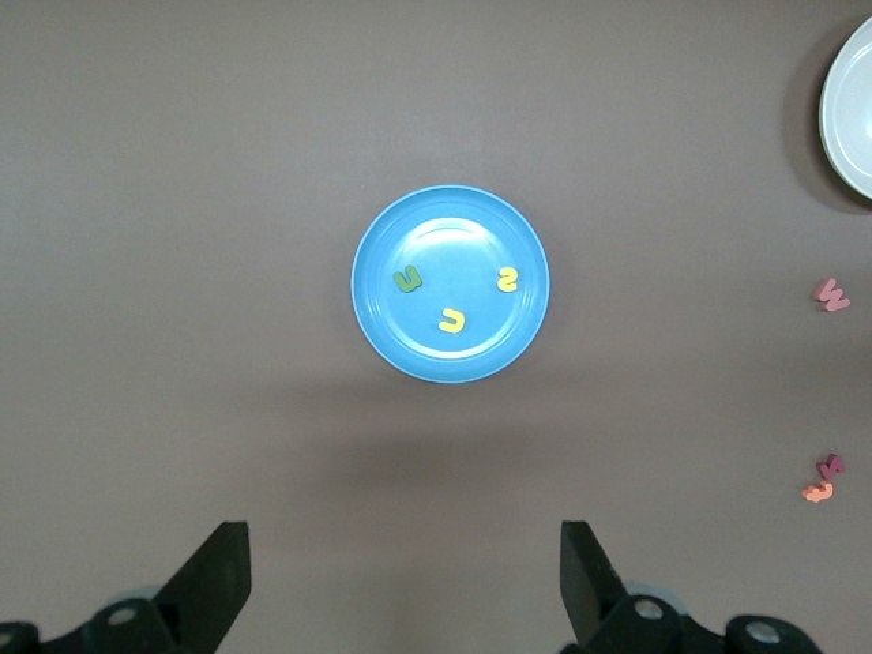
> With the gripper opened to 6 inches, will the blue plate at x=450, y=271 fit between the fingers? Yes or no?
No
